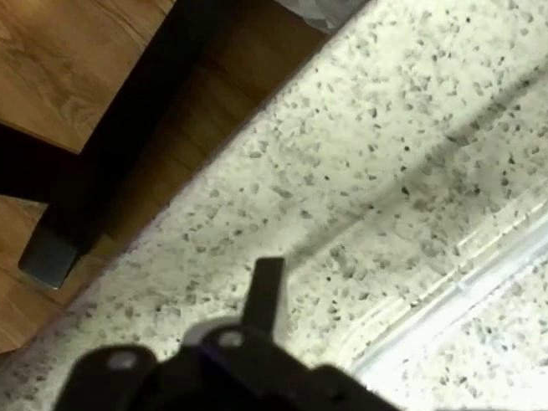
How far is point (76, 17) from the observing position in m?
1.176

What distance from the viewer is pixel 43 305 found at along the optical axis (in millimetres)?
1138

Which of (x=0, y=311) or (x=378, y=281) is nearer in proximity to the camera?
(x=378, y=281)

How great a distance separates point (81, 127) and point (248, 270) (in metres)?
0.988

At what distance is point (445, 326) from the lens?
8.86 inches

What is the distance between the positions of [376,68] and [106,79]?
992mm

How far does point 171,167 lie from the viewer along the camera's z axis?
1.123 meters

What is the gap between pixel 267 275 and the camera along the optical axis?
14.4cm

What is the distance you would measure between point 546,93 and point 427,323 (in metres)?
0.101

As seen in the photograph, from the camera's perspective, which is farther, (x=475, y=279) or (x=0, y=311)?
(x=0, y=311)

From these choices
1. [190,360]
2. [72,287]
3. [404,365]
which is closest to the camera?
[190,360]

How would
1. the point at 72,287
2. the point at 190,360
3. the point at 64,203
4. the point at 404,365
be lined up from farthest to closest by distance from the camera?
the point at 72,287 > the point at 64,203 > the point at 404,365 > the point at 190,360

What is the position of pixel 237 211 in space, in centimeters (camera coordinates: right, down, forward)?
(-1.4, 0.2, 24.0)

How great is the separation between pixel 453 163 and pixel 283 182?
66 millimetres

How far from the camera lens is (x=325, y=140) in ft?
0.785

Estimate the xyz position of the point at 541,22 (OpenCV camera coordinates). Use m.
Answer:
(0.106, -0.073, 0.235)

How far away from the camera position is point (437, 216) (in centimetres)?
23.1

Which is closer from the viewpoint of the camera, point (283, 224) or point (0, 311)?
point (283, 224)

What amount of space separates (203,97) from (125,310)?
3.025 ft

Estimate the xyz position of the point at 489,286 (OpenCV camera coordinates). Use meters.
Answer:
(0.082, 0.031, 0.225)

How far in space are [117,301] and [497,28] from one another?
0.182m

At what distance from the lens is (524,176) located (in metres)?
0.229

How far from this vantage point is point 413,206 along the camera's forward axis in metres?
0.232
